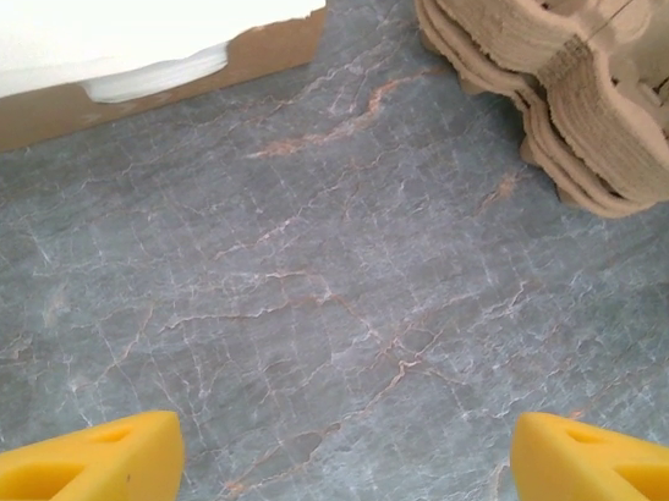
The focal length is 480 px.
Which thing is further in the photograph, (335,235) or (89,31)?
(335,235)

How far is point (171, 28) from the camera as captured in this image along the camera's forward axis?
0.256m

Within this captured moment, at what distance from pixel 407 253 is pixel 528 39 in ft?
0.475

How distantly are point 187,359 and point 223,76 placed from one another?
17.4cm

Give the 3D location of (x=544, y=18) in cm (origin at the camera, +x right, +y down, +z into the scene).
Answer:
(11.0, -12.1, 25.0)

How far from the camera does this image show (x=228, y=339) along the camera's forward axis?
28.8cm

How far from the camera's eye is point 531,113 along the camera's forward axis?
30.7 cm

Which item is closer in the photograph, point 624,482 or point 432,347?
point 624,482

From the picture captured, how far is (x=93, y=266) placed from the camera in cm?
27.9

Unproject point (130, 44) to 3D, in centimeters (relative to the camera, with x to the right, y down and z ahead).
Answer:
(-10.6, -10.7, 25.1)

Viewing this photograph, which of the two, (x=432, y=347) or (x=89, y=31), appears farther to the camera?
(x=432, y=347)

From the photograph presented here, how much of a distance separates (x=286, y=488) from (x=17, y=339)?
173 mm

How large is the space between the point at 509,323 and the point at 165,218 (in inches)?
9.34

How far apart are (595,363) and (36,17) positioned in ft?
1.314

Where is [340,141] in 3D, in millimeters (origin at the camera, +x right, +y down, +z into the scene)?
(4, -74, 328)

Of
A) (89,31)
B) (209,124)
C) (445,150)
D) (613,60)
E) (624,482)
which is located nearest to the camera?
(624,482)

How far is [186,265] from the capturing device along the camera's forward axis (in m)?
0.291

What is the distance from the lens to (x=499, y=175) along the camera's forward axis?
0.350m

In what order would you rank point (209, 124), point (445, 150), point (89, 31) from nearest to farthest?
1. point (89, 31)
2. point (209, 124)
3. point (445, 150)

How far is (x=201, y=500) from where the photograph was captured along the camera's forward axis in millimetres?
269

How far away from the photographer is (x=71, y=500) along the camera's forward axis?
0.061m

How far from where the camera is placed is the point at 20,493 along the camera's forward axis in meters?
0.070
